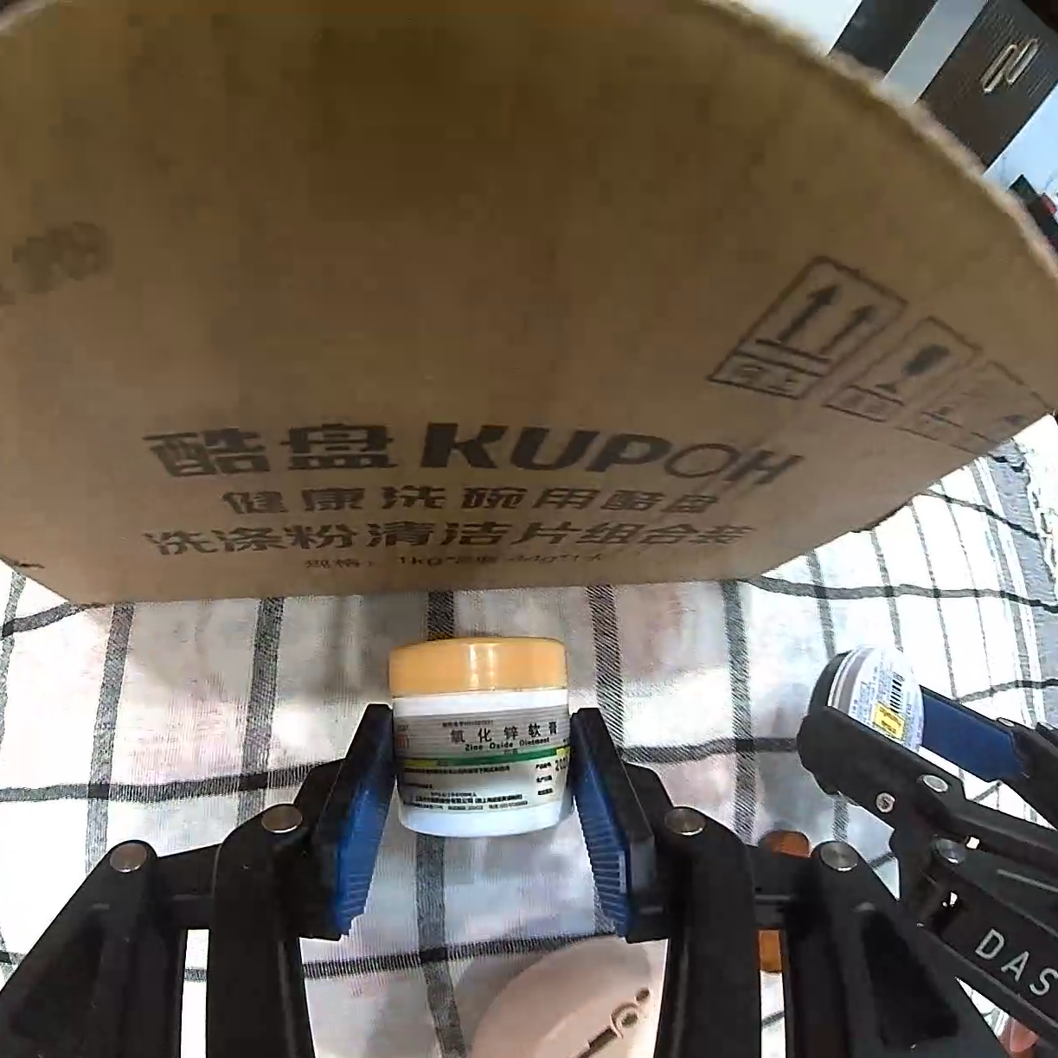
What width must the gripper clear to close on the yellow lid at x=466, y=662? 0.01 m.
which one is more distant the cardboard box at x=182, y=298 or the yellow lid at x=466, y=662 The yellow lid.
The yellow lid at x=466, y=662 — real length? 0.04 m.
